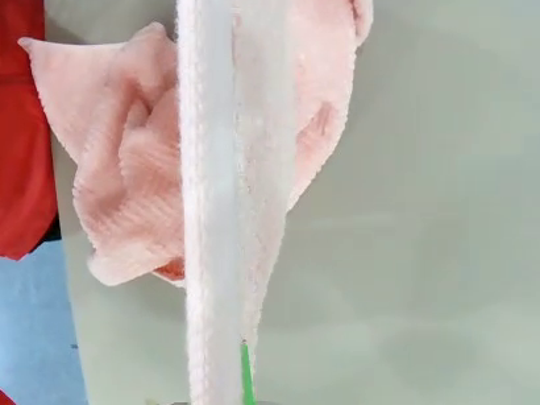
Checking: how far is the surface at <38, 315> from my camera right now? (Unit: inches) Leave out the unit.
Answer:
65.0
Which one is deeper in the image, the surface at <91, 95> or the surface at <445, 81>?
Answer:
surface at <91, 95>
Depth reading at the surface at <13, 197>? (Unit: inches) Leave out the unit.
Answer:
19.6
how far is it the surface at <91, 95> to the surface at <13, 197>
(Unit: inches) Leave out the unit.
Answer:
5.8
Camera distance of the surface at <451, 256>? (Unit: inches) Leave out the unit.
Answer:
18.0
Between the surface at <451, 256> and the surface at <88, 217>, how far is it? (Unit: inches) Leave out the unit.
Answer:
14.2
